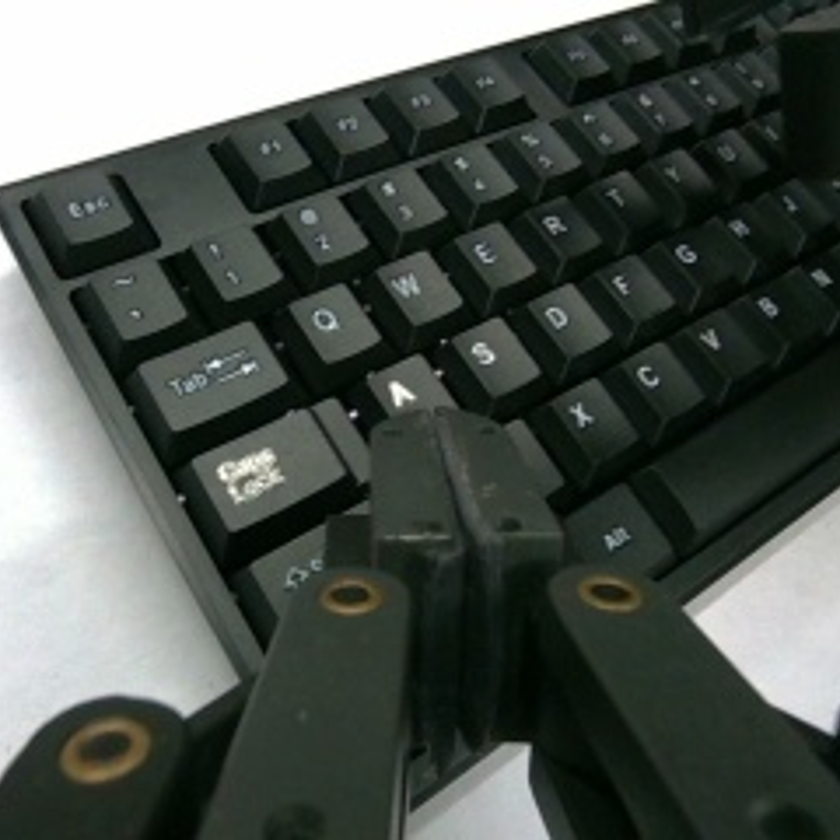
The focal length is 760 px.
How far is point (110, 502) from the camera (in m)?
0.14
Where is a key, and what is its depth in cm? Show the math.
Location: (215, 390)
Edges: (140, 422), (276, 358)
Size in the image = sqrt((276 - 140)**2 + (422 - 358)**2) = 150 px
Actual size ~ 2.5 cm
Distance = focal length * actual size / size in the image = 760 * 2.5 / 150 = 12.7 cm
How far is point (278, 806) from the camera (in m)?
0.05
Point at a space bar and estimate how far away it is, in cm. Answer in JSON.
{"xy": [733, 463], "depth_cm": 14.3}
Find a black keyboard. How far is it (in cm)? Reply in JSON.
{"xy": [512, 236], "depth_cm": 16.1}
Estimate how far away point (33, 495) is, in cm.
13.3
